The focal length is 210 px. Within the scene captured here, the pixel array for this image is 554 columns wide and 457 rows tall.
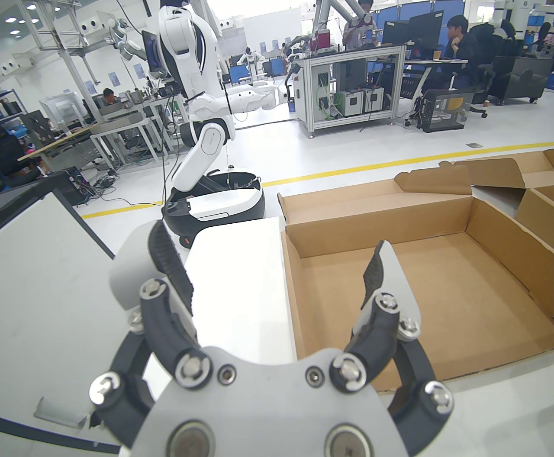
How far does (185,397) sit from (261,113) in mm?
4848

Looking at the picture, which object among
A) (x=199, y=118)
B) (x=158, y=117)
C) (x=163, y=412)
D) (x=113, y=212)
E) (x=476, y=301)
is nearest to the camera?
(x=163, y=412)

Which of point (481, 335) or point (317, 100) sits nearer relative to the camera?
point (481, 335)

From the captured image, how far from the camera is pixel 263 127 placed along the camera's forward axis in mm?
3481

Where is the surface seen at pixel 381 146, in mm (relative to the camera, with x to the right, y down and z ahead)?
(1248, -945, 2275)

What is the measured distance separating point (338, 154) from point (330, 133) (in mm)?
699

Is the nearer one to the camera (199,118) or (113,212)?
(199,118)

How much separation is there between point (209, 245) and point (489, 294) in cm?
45.4

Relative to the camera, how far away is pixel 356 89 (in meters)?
2.70

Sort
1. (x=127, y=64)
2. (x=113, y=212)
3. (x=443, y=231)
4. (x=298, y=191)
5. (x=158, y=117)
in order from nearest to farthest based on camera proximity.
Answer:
1. (x=443, y=231)
2. (x=298, y=191)
3. (x=113, y=212)
4. (x=158, y=117)
5. (x=127, y=64)

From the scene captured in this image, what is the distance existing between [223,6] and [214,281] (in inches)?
234.69

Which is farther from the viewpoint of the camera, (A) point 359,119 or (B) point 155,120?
(B) point 155,120

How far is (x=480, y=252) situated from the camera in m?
0.30

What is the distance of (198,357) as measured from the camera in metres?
0.06

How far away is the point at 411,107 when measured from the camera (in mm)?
2560

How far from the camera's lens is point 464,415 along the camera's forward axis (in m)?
0.17

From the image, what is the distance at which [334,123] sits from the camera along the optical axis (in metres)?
2.76

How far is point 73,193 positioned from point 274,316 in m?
3.33

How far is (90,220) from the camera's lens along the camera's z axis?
7.126 ft

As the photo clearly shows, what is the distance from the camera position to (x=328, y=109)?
9.016ft

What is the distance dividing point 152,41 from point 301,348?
51.97 inches

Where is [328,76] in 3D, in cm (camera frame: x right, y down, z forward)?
(73.3, -193.5, 251.4)

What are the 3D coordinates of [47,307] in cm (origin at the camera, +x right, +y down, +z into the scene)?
(-38.7, 13.3, 33.0)
